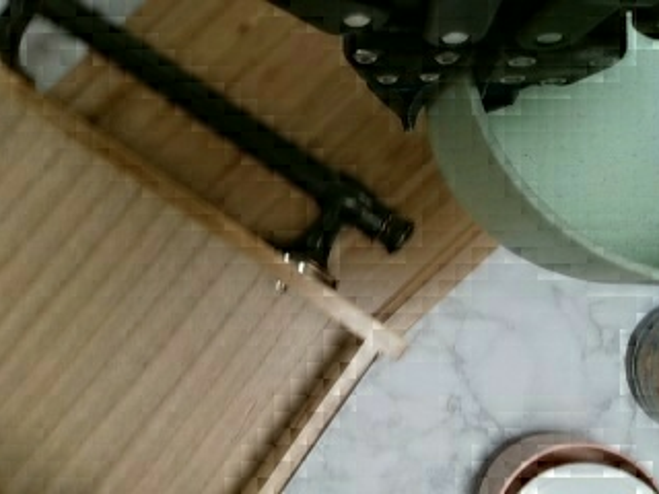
Measure the straight-line distance from point (106, 118) to point (394, 303). In cm, please. No need to be exact. Answer in a sentence.
As the crow flies, point (106, 118) to point (394, 303) is 24 centimetres.
Which lies at a shorter distance from the camera: point (643, 85) or point (303, 447)? Answer in a sentence.
Between point (643, 85) and point (303, 447), the one that comes first in depth is point (643, 85).
Q: distance between point (33, 250) and point (347, 266), in cm? No need to be exact. Answer in a sentence.
Point (347, 266) lies at a distance from point (33, 250) of about 21 centimetres.
What's the length of the vector from point (643, 85) to point (303, 447), in cm? No need to be exact. Answer in a sentence.
The distance from point (643, 85) to point (303, 447) is 23 centimetres.
How far does point (106, 118) lie from the point of view of this shot, in cm? No need to be exact. Answer in a sentence.
The camera is separated from point (106, 118) by 44 centimetres.
At what distance from the camera does point (394, 303) appear, in cm? No need to be exact. Answer in a sentence.
Point (394, 303) is at a depth of 44 centimetres.
